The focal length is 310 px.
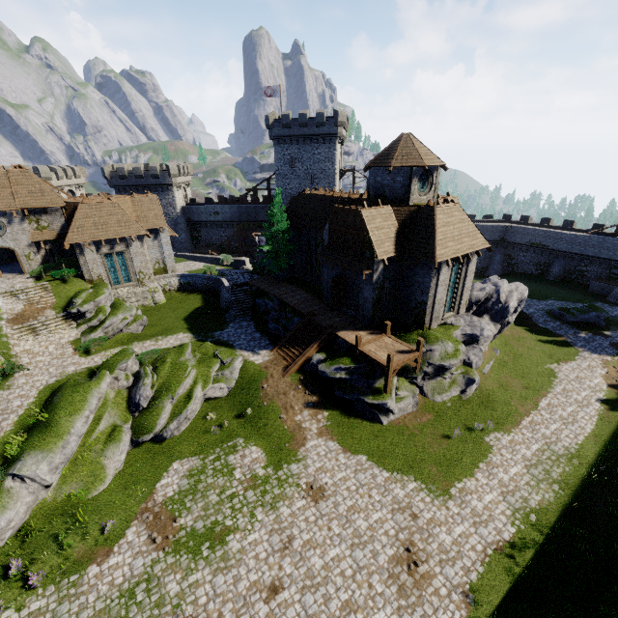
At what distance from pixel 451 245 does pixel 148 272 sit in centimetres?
2992

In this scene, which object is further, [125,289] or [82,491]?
[125,289]

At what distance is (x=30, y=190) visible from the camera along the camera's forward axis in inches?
1124

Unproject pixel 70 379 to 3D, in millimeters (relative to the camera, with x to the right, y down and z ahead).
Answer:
(-15880, 4652, 20531)

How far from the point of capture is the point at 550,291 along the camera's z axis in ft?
136

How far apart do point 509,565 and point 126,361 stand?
80.5 feet

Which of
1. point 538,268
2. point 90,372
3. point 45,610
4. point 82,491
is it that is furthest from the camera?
point 538,268

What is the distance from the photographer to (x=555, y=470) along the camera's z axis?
17.8 metres

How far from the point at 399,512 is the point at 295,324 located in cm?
1559

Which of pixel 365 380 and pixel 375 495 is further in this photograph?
pixel 365 380

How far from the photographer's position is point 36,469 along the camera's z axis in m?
15.2

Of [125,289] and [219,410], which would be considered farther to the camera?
[125,289]

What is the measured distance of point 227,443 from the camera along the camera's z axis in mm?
19859

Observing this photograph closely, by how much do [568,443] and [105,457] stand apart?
91.9ft

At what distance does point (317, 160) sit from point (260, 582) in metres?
48.7

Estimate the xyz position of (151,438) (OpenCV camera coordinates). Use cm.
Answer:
(-1034, 850, 2023)

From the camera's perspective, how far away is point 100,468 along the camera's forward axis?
1747cm

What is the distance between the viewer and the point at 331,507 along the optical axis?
633 inches

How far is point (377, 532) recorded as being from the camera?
14961 mm

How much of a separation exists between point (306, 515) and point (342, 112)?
47.7 metres

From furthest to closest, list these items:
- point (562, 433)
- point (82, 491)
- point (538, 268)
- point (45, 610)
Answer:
1. point (538, 268)
2. point (562, 433)
3. point (82, 491)
4. point (45, 610)

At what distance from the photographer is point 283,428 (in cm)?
2070

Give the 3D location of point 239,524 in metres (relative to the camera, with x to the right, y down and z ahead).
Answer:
(-3.44, 10.77, 15.41)
